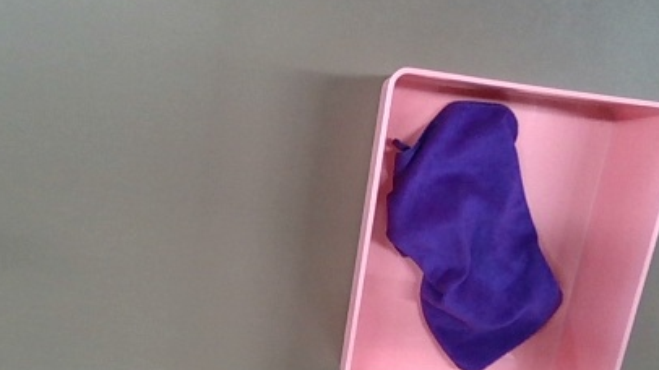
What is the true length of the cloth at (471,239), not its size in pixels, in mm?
about 249 mm
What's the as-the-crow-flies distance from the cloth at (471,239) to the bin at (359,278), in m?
about 0.122 m
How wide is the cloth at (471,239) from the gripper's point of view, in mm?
about 130 mm
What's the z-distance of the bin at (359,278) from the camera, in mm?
about 535 mm
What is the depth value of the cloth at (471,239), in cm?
about 58.3 cm
